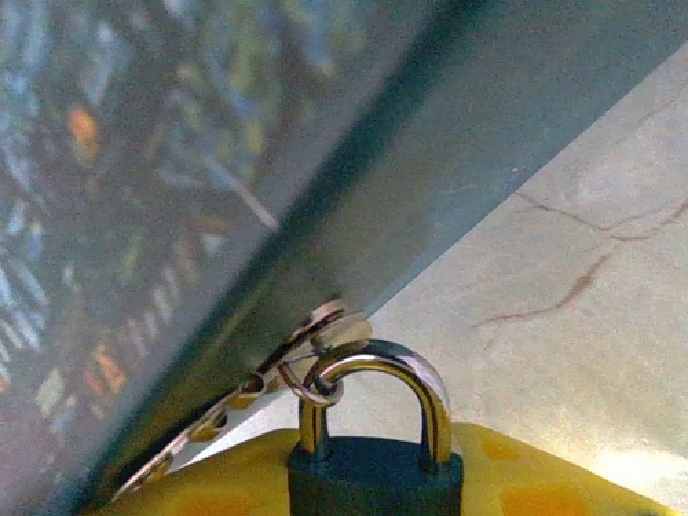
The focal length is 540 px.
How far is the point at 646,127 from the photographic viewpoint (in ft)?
0.260

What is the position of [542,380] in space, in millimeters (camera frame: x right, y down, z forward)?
(38, 23, 101)

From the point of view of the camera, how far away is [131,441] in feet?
0.189

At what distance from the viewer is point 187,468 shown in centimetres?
7.8

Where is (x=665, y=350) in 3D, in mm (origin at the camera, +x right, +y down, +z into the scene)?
(53, 15, 86)

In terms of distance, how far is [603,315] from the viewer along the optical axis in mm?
91

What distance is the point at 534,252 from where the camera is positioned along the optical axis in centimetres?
9.5

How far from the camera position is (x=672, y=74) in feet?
0.248

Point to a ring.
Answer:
[300,380]

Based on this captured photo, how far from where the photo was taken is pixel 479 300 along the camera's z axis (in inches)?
4.13

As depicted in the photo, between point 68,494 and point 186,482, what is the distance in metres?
0.015

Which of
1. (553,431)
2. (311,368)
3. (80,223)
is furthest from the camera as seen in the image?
(553,431)

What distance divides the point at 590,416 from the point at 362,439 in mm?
45

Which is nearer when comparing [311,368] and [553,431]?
[311,368]

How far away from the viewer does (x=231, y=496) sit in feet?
0.234

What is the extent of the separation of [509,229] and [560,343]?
0.023 meters

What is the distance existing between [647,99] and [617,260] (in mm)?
26

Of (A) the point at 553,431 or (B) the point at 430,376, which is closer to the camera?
(B) the point at 430,376
